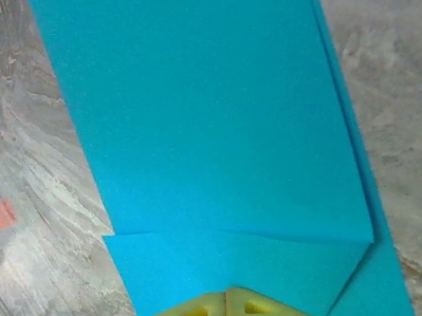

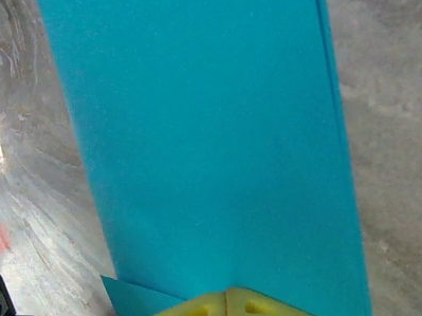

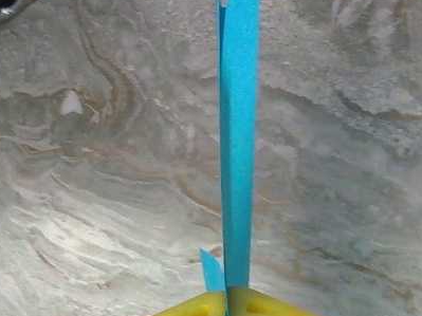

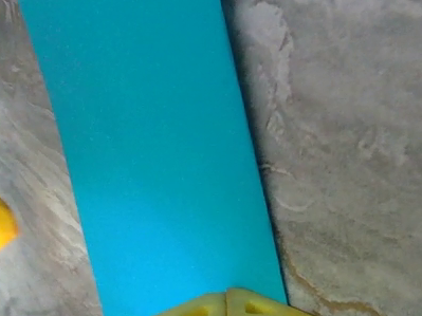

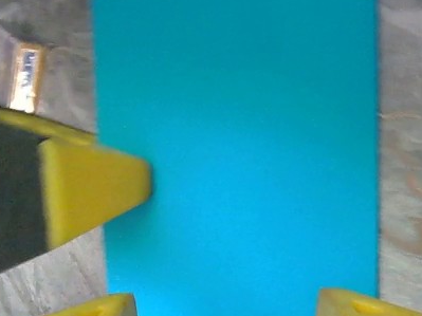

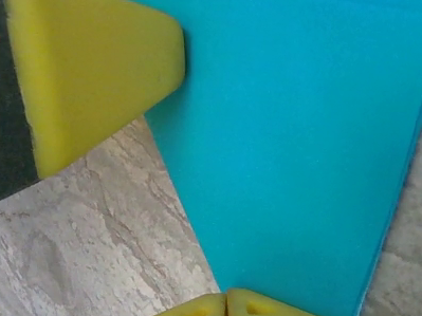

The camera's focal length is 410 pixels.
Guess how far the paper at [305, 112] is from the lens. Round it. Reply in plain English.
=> The paper at [305, 112] is at a depth of 3 inches.
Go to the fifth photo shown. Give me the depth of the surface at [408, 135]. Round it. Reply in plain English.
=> The estimated depth of the surface at [408, 135] from the camera is 5 inches.
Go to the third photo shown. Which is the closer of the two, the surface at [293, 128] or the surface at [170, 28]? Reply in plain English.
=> Between the surface at [293, 128] and the surface at [170, 28], the one that comes first in depth is the surface at [293, 128].
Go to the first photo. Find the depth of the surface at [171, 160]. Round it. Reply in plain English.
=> From the lens, the surface at [171, 160] is about 4 inches away.
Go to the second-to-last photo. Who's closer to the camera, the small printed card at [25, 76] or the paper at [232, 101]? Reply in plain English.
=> Of the two, the small printed card at [25, 76] and the paper at [232, 101], the one nearest the camera is the paper.
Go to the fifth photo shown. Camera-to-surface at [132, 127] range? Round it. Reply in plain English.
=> The camera sees the surface at [132, 127] at a depth of 6 inches.
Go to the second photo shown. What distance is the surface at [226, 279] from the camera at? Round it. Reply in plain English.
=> Seen from the camera, the surface at [226, 279] lies at a depth of 4 inches.
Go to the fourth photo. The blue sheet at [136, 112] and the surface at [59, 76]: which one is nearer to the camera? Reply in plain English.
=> Of the blue sheet at [136, 112] and the surface at [59, 76], nearest the camera position is the blue sheet at [136, 112].
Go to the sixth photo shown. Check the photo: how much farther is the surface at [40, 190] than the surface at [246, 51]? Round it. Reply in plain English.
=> From the camera, the surface at [40, 190] is more distant than the surface at [246, 51] by 3 inches.
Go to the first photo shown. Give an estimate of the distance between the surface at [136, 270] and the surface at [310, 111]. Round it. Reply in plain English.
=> In the real scene, the surface at [136, 270] and the surface at [310, 111] are separated by 4 inches, point to point.
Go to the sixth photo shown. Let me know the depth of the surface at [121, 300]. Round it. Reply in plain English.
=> The camera sees the surface at [121, 300] at a depth of 5 inches.
